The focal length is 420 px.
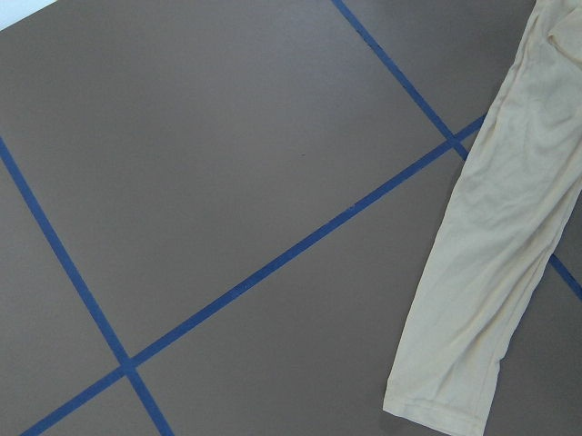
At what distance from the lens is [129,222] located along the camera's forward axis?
1.399 feet

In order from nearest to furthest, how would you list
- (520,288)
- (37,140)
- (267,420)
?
1. (267,420)
2. (520,288)
3. (37,140)

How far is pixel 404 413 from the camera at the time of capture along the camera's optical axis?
38.5 centimetres

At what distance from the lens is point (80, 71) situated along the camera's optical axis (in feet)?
1.524

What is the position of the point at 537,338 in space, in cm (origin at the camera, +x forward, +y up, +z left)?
(40.9, -11.4, -23.9)

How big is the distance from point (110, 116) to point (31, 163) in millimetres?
94

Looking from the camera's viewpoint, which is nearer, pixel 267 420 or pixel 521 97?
pixel 267 420

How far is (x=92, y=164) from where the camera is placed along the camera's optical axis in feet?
1.443

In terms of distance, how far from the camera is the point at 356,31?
19.12 inches

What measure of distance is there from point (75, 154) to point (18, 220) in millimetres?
86

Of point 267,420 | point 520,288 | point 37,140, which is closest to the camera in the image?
point 267,420

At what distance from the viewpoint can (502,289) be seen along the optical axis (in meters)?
0.413

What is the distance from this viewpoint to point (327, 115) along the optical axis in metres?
0.459

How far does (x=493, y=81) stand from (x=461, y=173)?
0.120 m

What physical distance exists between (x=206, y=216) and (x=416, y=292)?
22.2 centimetres

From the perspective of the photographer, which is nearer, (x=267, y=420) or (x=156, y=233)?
(x=267, y=420)

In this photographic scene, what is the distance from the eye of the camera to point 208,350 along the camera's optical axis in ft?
1.312

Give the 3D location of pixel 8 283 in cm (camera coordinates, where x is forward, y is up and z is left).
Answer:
(41.0, -6.2, 27.5)

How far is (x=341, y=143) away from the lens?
0.452 m

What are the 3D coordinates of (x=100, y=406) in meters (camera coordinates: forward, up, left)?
(0.386, -0.171, 0.175)

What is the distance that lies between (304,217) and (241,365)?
0.156 metres

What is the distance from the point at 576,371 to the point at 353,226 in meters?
0.252

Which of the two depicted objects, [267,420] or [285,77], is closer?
[267,420]
